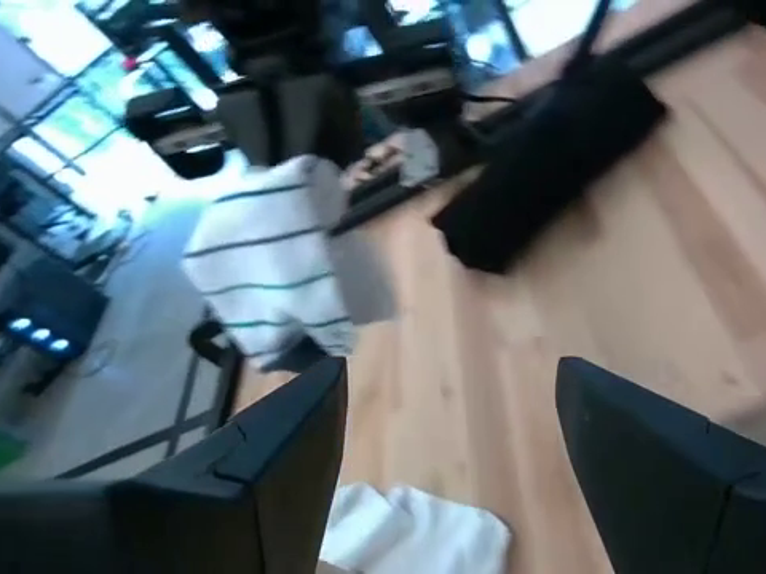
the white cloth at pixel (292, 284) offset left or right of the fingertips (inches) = 2.3 left
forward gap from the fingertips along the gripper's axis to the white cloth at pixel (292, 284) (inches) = 4.0
